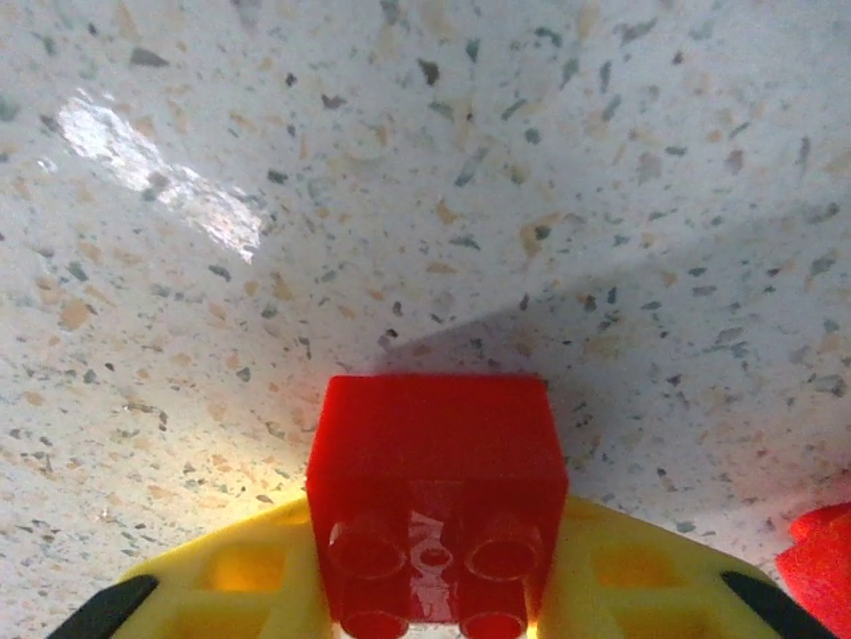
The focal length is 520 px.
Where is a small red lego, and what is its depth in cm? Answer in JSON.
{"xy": [439, 475], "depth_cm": 6.4}
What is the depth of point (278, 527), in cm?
7.5
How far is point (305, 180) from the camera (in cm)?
6.2
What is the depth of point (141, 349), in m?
0.076
